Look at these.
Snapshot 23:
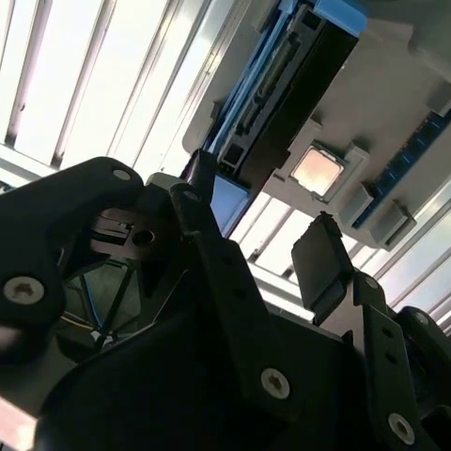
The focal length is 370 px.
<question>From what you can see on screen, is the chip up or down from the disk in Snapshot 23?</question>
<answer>down</answer>
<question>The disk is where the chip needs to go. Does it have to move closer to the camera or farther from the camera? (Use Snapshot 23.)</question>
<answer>closer</answer>
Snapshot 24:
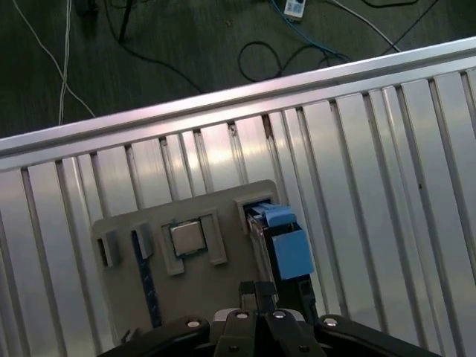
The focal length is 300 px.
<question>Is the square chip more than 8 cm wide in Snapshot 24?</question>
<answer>no</answer>
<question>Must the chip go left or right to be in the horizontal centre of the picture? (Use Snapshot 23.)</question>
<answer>left</answer>
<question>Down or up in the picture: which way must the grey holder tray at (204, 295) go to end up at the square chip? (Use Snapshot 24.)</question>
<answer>up</answer>
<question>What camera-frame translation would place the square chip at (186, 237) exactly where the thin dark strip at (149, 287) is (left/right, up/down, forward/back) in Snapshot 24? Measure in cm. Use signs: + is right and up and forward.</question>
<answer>(-3.8, -5.1, -0.8)</answer>
